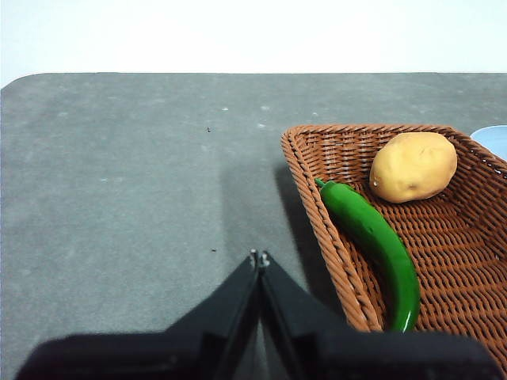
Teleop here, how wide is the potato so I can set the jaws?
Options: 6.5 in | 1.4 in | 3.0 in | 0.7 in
3.0 in
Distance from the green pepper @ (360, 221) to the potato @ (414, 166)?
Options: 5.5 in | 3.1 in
3.1 in
